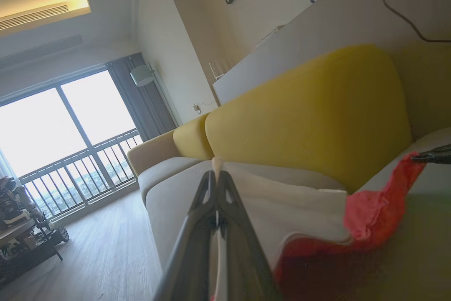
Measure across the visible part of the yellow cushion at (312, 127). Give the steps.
Physical size ≈ 40.7 cm
Opposite edges: (286, 72), (337, 180)
Size in pixels = √((337 − 286)² + (180 − 72)²) = 119 px
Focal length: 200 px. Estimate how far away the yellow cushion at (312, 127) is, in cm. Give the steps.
Distance = focal length × physical size ÷ size in pixels = 200 × 40.7 ÷ 119 = 68.4 cm
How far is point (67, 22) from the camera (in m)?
2.413
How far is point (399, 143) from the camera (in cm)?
62.7
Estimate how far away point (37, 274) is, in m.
1.700
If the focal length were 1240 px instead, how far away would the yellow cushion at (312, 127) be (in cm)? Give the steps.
Distance = focal length × physical size ÷ size in pixels = 1240 × 40.7 ÷ 119 = 424.1 cm
